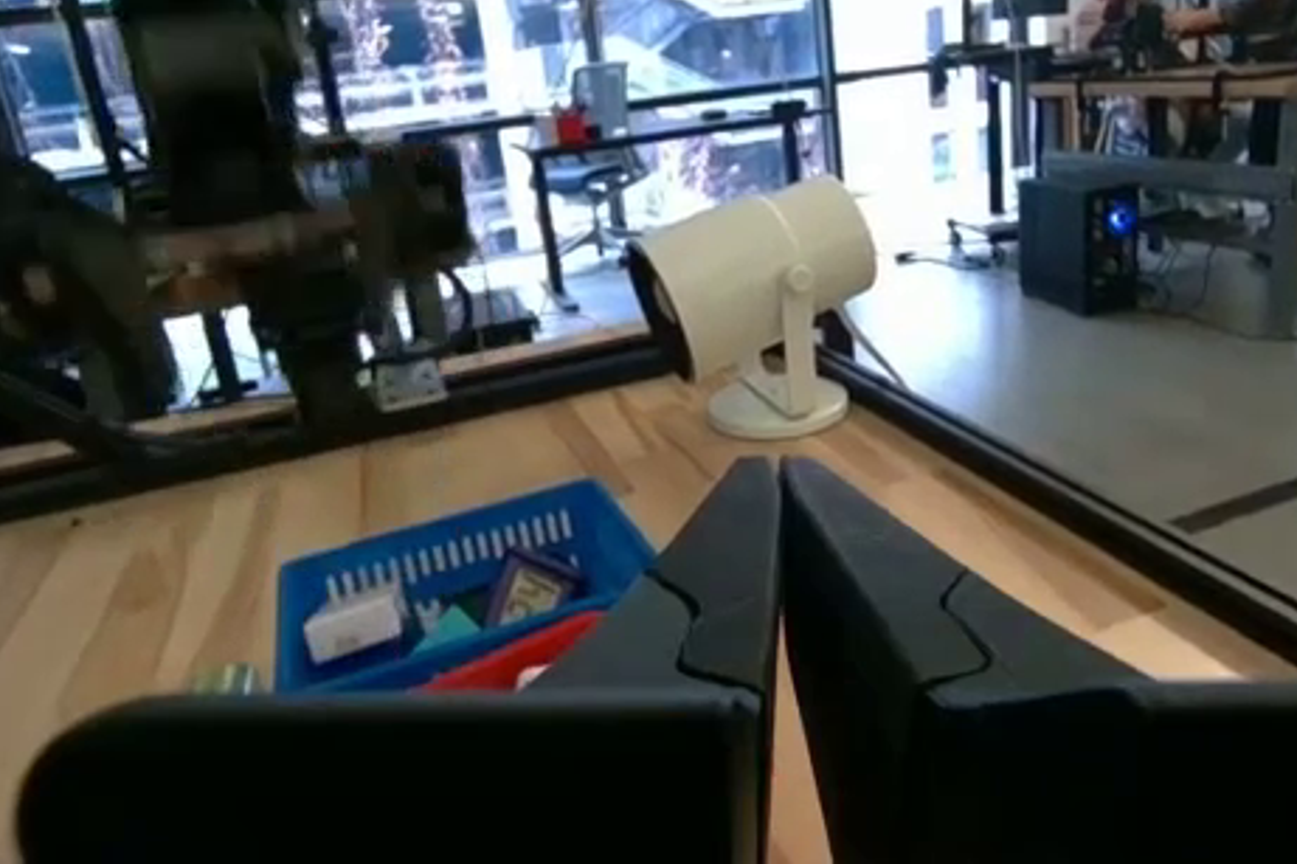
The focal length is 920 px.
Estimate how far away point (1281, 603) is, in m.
0.382
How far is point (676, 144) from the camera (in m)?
4.375
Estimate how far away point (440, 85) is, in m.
4.102
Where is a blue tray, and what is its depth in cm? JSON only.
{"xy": [443, 555], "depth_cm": 44.3}
